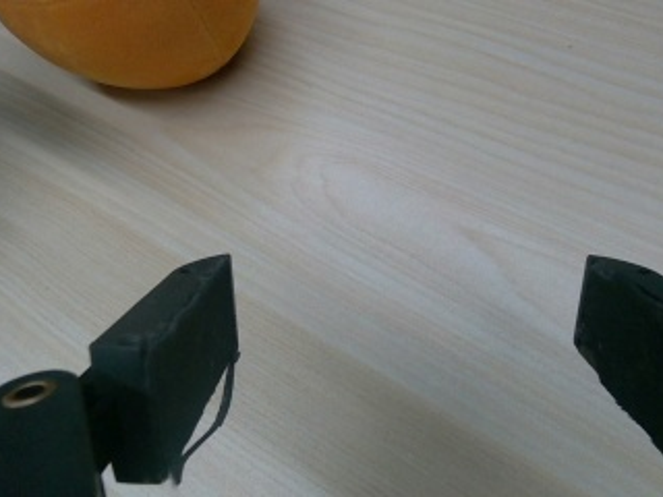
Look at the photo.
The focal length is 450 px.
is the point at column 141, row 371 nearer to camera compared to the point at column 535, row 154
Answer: Yep
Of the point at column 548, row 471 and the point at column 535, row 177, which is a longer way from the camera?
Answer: point at column 535, row 177
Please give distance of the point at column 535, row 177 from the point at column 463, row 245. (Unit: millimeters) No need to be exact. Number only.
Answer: 49
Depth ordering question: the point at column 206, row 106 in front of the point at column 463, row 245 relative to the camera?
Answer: Nope
